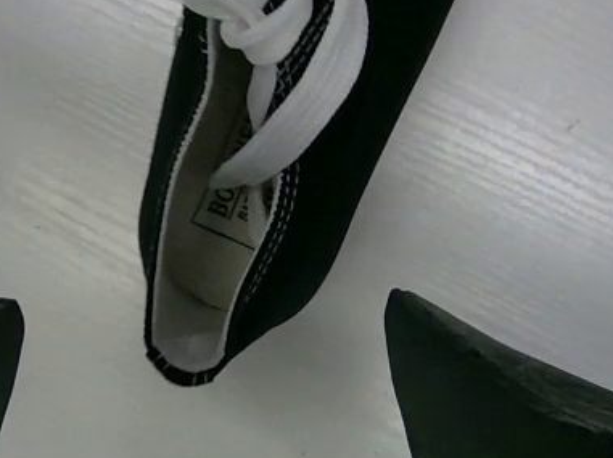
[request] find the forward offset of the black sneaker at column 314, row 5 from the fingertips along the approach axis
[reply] 0.039 m
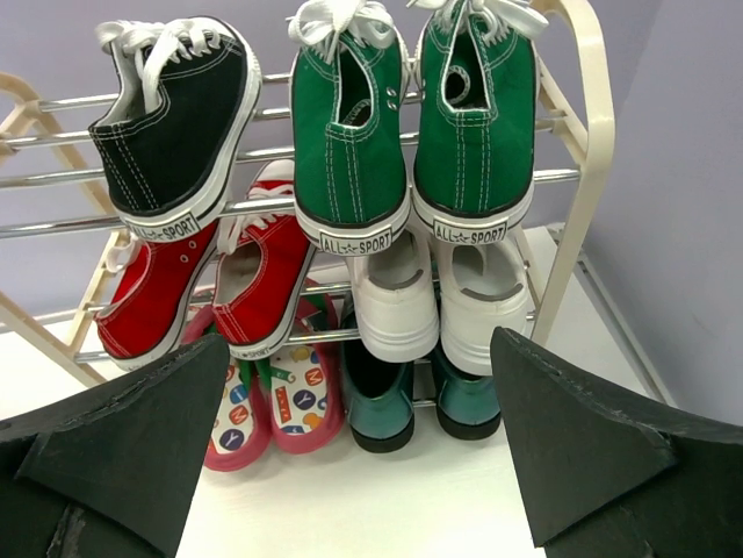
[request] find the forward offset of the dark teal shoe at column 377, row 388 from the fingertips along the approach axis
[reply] 0.125 m
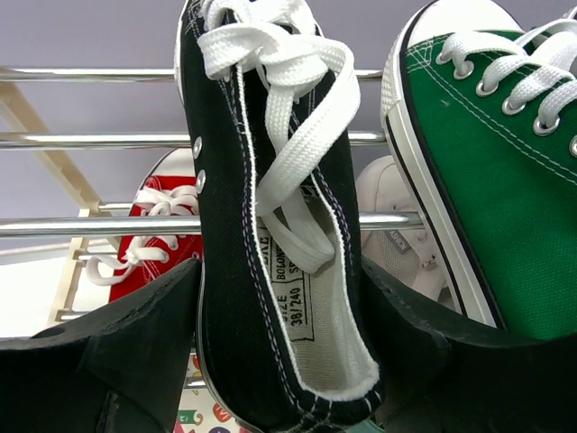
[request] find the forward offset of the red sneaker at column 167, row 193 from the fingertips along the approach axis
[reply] 0.138 m
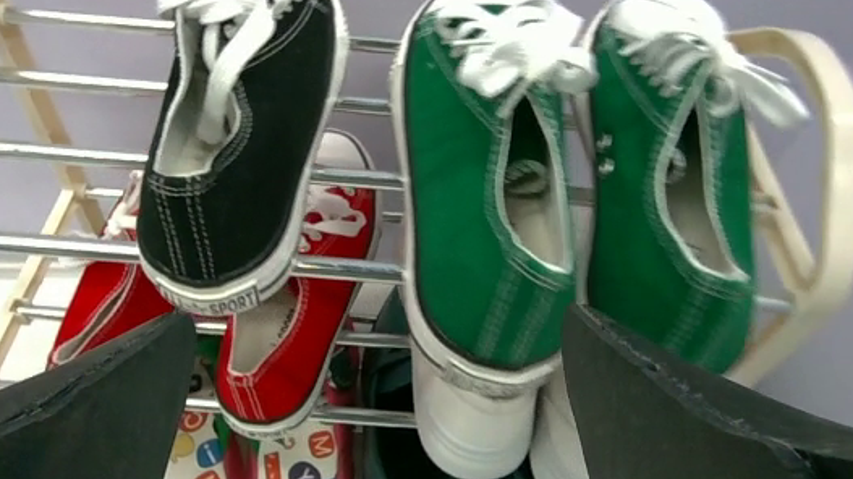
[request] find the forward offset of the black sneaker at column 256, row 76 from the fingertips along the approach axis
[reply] 0.147 m
